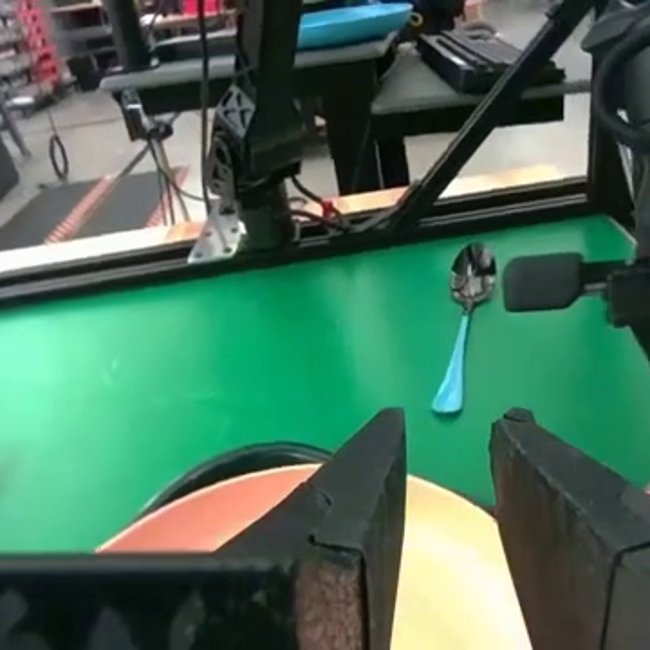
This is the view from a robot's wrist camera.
Operator: Check whether the end effector's approach axis comes within 5 cm of the spoon at [472, 271]. Answer yes or no.
Robot: no
Operator: camera to the handle at [448, 399] distance pls
Give it in cm. Leave out the unit.
Robot: 42.1
Operator: how far is the spoon at [472, 271] in front of gripper along the direction its pointing
Give it in cm. Leave out the unit.
Robot: 41.5
